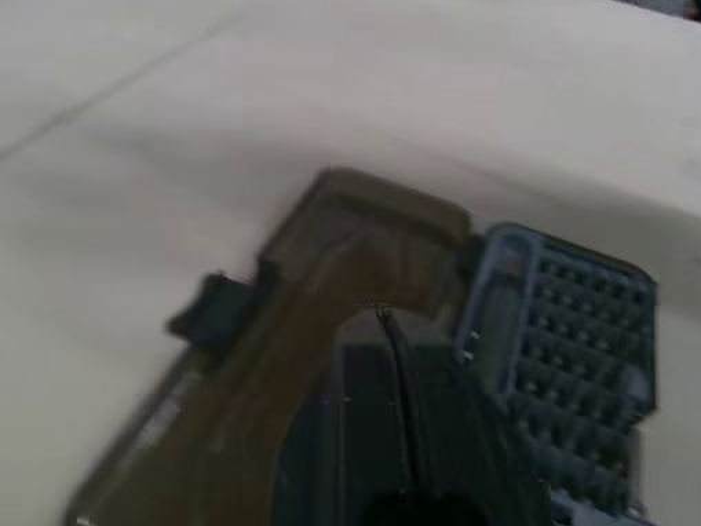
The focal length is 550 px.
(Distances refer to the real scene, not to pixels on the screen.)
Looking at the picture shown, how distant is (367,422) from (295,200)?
8.47 inches

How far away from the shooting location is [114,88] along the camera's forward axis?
332 millimetres

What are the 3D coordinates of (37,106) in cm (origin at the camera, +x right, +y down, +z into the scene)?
(-18.0, -9.1, 31.0)

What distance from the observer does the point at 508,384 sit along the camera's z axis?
19.8 centimetres

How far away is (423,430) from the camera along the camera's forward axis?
6.2cm

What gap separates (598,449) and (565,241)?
0.109 meters

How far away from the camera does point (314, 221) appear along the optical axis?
0.258 meters

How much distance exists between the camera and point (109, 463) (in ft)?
0.545

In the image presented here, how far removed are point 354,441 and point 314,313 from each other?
16.2 cm

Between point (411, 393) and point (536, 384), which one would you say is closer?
point (411, 393)

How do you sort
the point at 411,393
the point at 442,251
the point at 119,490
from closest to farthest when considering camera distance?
the point at 411,393 < the point at 119,490 < the point at 442,251

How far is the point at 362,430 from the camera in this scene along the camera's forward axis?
0.200 ft

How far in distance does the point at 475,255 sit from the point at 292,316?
96mm

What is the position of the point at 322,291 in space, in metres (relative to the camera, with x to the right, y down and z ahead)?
(-0.012, 0.012, 0.230)

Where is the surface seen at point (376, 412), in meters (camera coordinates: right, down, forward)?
(0.003, 0.018, 0.063)

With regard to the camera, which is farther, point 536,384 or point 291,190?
point 291,190

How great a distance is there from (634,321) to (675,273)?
63 mm

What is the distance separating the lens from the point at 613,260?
10.13 inches

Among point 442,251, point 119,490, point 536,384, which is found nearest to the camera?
point 119,490

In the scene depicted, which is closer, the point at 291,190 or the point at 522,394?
the point at 522,394

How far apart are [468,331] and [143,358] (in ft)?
0.405

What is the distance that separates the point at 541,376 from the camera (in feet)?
0.667

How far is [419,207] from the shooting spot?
0.916ft
